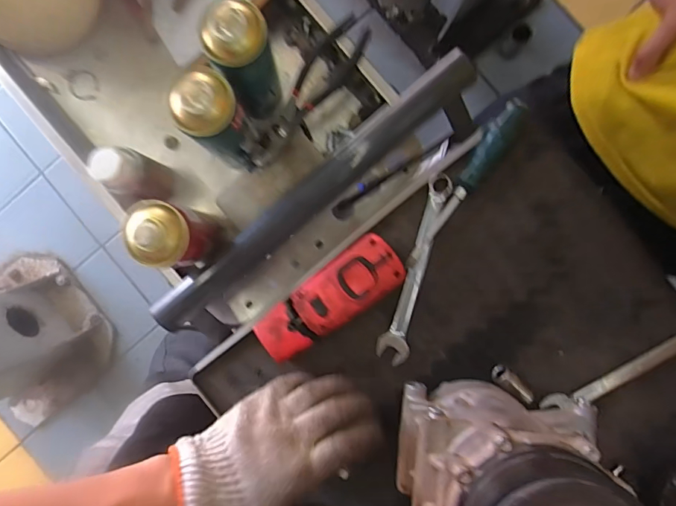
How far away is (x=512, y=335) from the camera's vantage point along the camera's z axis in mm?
465

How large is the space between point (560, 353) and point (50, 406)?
1.42 metres

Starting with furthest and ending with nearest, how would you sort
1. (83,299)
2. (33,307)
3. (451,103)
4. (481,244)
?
(83,299)
(33,307)
(451,103)
(481,244)

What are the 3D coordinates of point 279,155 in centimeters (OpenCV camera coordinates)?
(-7.2, -11.8, 50.8)

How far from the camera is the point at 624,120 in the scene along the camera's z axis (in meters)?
0.49

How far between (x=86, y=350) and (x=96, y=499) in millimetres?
1139

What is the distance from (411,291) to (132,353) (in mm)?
1086

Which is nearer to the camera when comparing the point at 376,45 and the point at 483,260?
the point at 483,260

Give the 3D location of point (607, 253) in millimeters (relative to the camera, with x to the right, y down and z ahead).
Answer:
(273, 0, 461)

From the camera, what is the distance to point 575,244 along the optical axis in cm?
45.6

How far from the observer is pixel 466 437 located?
0.35 meters

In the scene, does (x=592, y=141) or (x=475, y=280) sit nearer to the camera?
(x=475, y=280)

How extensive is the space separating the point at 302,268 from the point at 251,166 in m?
0.14

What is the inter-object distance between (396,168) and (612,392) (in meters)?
0.34

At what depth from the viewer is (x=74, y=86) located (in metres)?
0.53

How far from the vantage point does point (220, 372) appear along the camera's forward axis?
18.00 inches

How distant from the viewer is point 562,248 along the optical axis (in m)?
0.46

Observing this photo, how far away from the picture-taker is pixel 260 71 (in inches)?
17.97

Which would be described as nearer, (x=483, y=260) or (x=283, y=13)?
(x=483, y=260)

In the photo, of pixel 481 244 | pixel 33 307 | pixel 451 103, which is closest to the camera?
pixel 481 244

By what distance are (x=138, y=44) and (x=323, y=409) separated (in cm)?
49.9

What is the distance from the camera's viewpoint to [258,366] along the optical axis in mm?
457

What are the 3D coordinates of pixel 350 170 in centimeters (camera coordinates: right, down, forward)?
(1.4, -9.9, 50.9)
